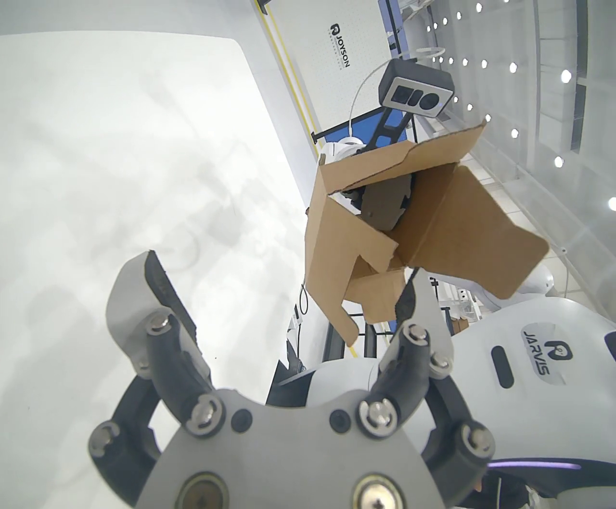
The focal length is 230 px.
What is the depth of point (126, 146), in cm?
26.9
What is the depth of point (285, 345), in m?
0.992
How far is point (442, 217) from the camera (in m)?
0.145
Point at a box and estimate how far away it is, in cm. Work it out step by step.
Pixel: (452, 228)
Endpoints: (305, 264), (499, 206)
Size in pixels = sqrt((499 - 305)**2 + (264 - 206)**2) = 202 px
True size ~ 12.2 cm
Depth = focal length * true size / size in pixels = 230 * 12.2 / 202 = 13.9 cm
